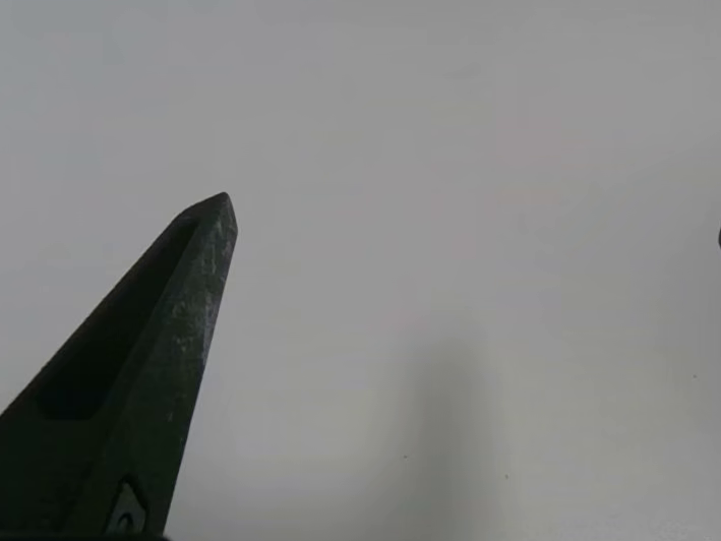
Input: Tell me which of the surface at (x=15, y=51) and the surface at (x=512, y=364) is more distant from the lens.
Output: The surface at (x=15, y=51)
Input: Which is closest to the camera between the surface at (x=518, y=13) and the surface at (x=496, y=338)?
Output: The surface at (x=496, y=338)
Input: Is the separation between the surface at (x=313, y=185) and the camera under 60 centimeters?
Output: Yes
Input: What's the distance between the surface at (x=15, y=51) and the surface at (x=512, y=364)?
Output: Approx. 29.4 centimeters
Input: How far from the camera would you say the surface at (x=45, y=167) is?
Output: Approx. 30.0 centimeters
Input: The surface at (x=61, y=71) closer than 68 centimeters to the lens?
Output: Yes
